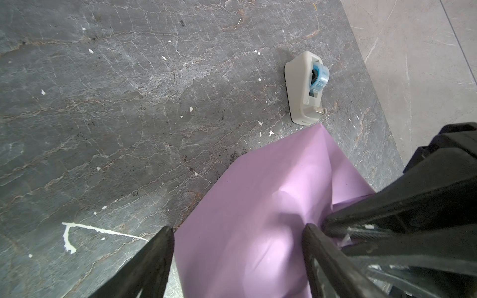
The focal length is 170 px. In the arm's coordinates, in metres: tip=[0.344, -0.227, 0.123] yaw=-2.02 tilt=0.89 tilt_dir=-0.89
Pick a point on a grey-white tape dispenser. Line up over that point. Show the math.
Grey-white tape dispenser: at (302, 88)
Going straight down, the gripper lands at: (236, 237)
Offset right in the image ~ 0.170 m
Offset up in the image ~ 0.192 m
Image right, in the arm's axes = (cos(yaw), sin(yaw)) = (cos(-2.02), sin(-2.02)) = (-0.434, -0.901)
Image up, in the arm's axes = (-sin(yaw), cos(yaw)) = (0.901, -0.434)
Move = offset right * image right + offset up * image up = 0.170 * (-0.434, -0.901) + 0.192 * (0.901, -0.434) = (0.099, -0.236) m
New position = tip + move = (0.344, -0.227) + (0.099, -0.236) = (0.443, -0.463) m
Distance to move = sqrt(0.099**2 + (-0.236)**2) = 0.256 m
Lined up already (within 0.02 m)? 0.256 >= 0.02, so no
